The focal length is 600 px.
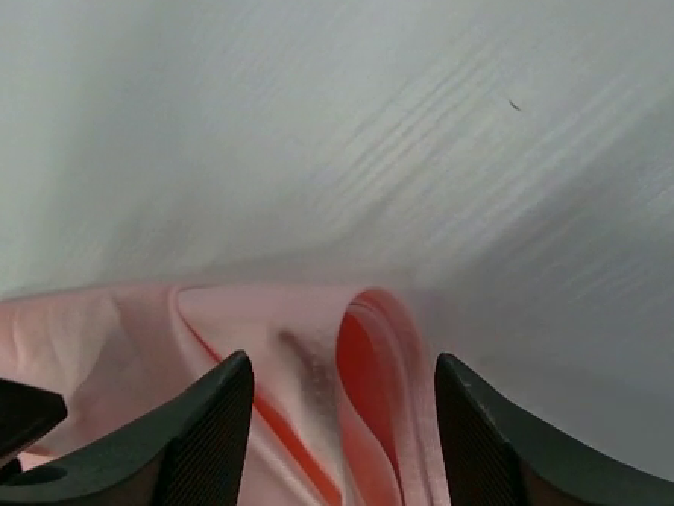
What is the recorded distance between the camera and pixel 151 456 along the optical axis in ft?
0.26

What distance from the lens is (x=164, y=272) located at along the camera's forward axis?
0.23m

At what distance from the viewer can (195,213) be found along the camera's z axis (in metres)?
0.22

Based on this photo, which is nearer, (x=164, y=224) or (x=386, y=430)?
(x=386, y=430)

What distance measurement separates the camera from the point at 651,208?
5.00 inches

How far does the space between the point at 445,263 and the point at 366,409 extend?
4.6cm

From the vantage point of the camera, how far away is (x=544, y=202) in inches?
5.54

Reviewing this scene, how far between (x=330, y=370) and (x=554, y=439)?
84mm

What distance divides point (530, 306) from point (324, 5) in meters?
0.10

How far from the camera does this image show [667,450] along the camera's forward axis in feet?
0.42

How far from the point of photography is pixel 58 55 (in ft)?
0.85

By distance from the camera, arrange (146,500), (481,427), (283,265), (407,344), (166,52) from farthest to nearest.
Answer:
(166,52), (283,265), (407,344), (481,427), (146,500)

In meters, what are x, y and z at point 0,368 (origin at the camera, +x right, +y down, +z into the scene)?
(-0.163, 0.056, 0.287)

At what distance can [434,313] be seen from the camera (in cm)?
16.1

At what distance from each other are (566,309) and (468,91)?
5.9 centimetres

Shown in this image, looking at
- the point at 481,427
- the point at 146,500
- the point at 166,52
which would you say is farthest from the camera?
the point at 166,52

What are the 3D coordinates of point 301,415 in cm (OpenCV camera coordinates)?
(-1.0, 4.8, 17.2)

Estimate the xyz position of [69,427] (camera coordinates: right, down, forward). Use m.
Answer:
(-0.115, 0.075, 0.253)

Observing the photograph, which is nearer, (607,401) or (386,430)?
(607,401)

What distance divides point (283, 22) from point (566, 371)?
0.13 m

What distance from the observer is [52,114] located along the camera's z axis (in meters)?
0.27

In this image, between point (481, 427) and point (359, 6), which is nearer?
point (481, 427)
